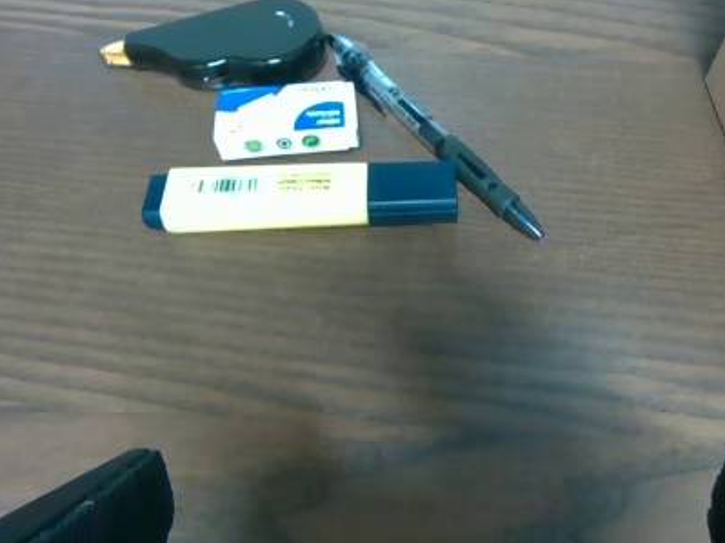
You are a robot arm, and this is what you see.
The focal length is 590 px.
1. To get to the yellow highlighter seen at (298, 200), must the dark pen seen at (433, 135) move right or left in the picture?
left
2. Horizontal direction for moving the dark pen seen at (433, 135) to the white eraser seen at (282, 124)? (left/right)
left
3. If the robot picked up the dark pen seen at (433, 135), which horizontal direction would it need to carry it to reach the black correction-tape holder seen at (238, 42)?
left
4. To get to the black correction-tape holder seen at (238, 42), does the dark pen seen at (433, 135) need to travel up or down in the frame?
up
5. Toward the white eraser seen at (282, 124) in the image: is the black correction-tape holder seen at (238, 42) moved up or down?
down
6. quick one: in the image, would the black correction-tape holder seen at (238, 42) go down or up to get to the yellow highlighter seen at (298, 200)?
down
